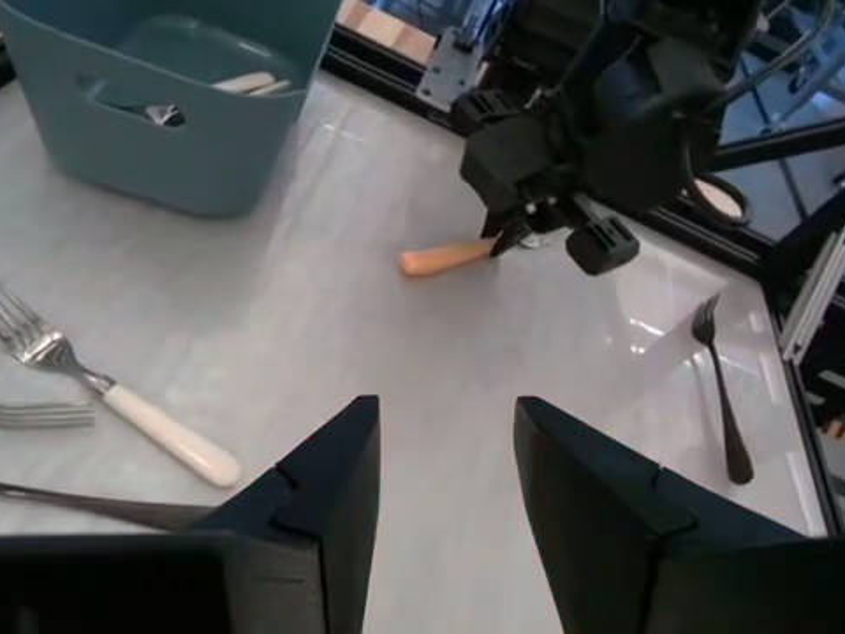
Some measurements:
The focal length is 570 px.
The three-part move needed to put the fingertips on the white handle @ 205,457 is 11.8 cm to the left, 12.4 cm down and 17.7 cm forward.
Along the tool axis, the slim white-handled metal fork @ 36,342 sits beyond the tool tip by 19.6 cm.
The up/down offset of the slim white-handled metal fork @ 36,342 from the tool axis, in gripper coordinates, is 6.3 cm down.
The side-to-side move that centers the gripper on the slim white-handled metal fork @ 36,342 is 21.2 cm to the left.
